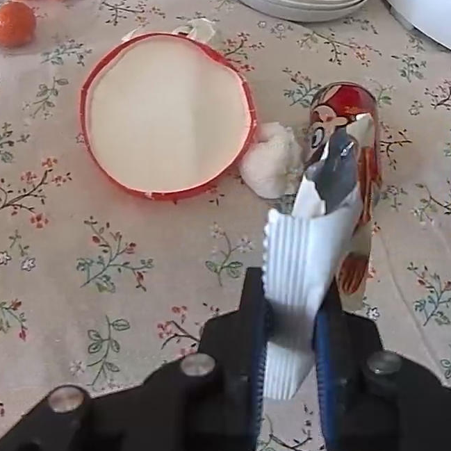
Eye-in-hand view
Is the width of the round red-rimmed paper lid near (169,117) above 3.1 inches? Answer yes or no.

Yes.

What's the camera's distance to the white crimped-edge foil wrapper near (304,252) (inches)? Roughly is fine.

4

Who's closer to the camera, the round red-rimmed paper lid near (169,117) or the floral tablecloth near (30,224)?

floral tablecloth

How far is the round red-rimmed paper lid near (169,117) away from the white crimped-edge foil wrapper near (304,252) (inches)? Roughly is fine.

8

